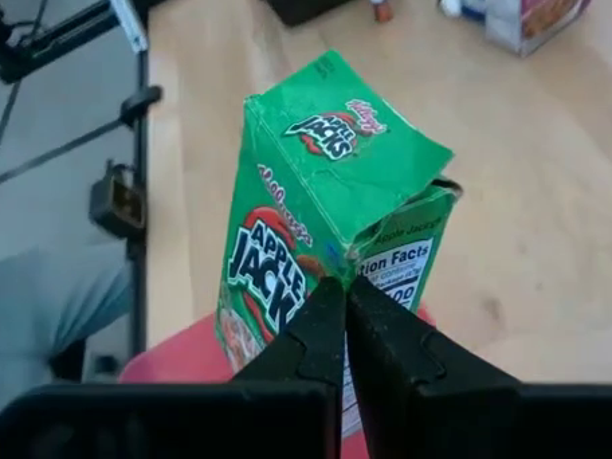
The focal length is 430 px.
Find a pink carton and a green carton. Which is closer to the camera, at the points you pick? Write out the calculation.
Pink carton: at (536, 3), depth ≈ 33.4 cm
Green carton: at (342, 203), depth ≈ 10.5 cm
Comparison: 10.5 < 33.4
Closer: green carton
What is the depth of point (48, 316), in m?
0.79
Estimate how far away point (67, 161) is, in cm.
217.9
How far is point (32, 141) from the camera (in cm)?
238.9
